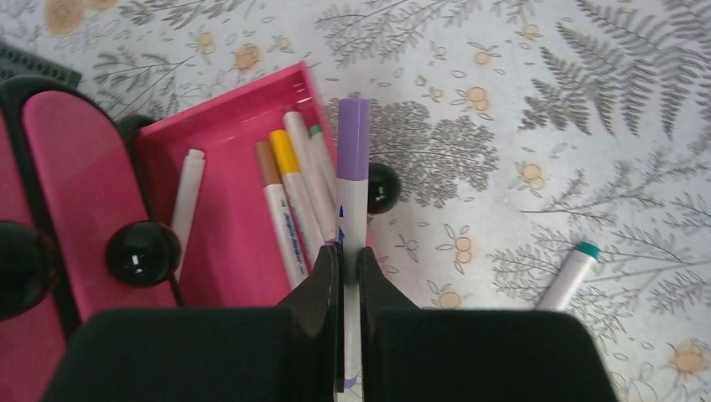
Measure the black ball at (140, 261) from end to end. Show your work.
True size ≈ 2.9 cm
Endpoints: (135, 286), (149, 222)
Apparent size = √((149 - 135)² + (286 - 222)²) = 66 px
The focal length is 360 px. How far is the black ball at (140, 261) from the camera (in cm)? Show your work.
Depth = focal length × true size / apparent size = 360 × 2.9 / 66 = 15.8 cm
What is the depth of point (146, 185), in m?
0.216
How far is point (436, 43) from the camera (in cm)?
23.7
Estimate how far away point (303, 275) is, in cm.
22.5
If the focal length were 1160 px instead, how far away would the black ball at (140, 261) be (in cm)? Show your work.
Depth = focal length × true size / apparent size = 1160 × 2.9 / 66 = 51.0 cm
